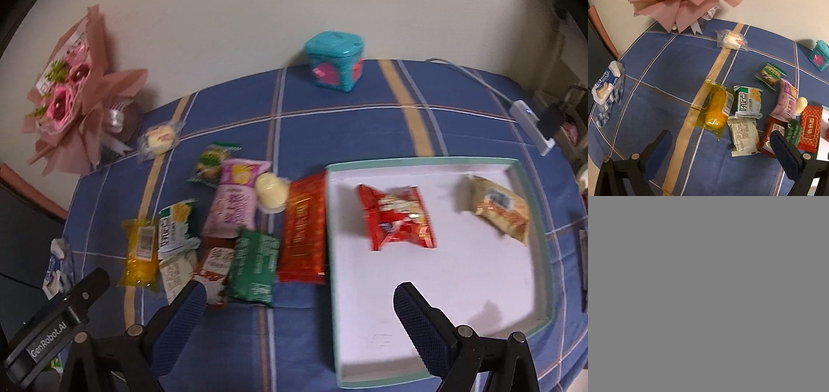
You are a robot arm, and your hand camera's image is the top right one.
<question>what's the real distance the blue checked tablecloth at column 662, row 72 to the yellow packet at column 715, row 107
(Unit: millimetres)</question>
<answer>About 197 mm.</answer>
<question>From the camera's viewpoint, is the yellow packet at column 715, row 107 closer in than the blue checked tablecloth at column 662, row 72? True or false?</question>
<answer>True.</answer>
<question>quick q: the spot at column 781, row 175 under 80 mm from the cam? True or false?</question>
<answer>False.</answer>
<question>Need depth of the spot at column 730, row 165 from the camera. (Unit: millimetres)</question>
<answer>About 205 mm.</answer>
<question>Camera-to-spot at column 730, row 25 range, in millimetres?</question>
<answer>About 389 mm.</answer>
